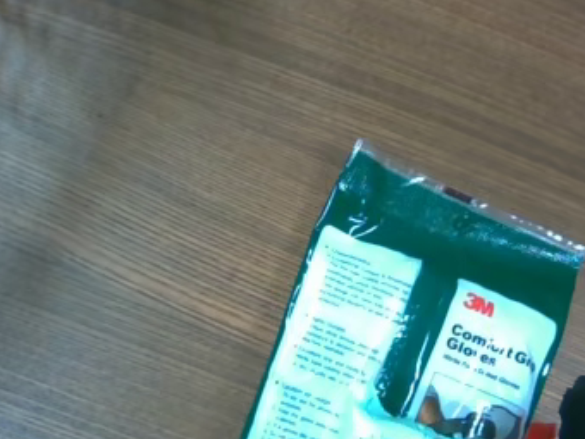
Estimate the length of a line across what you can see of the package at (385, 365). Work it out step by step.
Physical size ≈ 12.6 cm
Opposite edges: (283, 329), (529, 416)
Size in pixels = √((529 − 283)² + (416 − 329)²) = 261 px
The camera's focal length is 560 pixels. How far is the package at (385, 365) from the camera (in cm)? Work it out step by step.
Depth = focal length × physical size / size in pixels = 560 × 12.6 / 261 = 27.0 cm
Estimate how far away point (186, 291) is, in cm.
27.6
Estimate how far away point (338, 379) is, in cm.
25.7
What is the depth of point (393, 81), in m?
0.305
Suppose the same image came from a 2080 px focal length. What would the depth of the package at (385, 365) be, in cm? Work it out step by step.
Depth = focal length × physical size / size in pixels = 2080 × 12.6 / 261 = 100.4 cm
